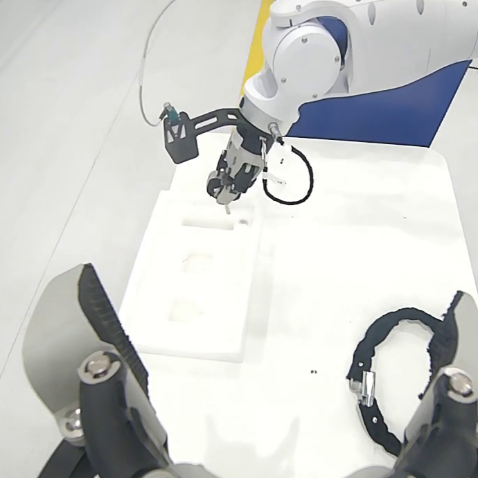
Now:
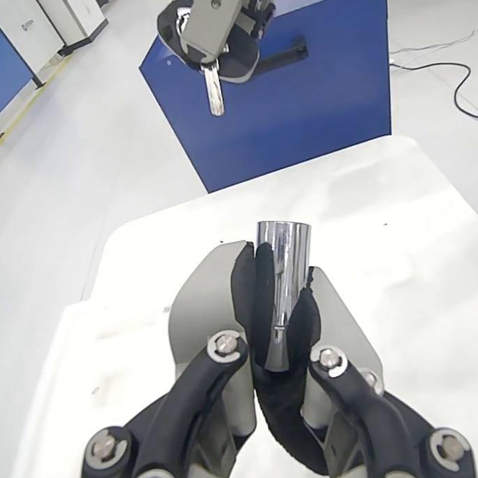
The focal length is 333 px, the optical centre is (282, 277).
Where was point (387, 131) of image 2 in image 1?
[428, 143]
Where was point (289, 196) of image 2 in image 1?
[344, 166]
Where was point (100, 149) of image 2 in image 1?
[136, 11]
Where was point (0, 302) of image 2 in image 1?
[4, 139]
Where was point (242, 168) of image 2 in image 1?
[310, 123]
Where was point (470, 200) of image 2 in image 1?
[459, 209]
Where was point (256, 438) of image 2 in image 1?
[291, 321]
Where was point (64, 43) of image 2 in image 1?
out of view
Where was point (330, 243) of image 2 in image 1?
[365, 216]
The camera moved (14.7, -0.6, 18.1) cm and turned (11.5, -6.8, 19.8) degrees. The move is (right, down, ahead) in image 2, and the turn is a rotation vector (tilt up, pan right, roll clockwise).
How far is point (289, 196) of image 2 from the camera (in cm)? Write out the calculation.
Same point in image 1: (344, 166)
Lens distortion: small
Corrected for the turn = (344, 166) rotated by (-11.5, 6.8, -19.8) degrees = (352, 213)
Shift in x = 352 - 289 = 63 px
Pixels from centre = 352 - 282 = 70 px
Depth = (focal length × move right - pixels from centre × move ahead) / shift = (333 × 14.7 - 70 × 18.1) / 63 = (4895.1 - 1267) / 63 = 3628.1 / 63 = 57.6 cm
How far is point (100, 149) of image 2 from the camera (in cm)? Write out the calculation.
Same point in image 1: (136, 11)
Lens distortion: too large to triangulate
Depth ≈ 246.3 cm
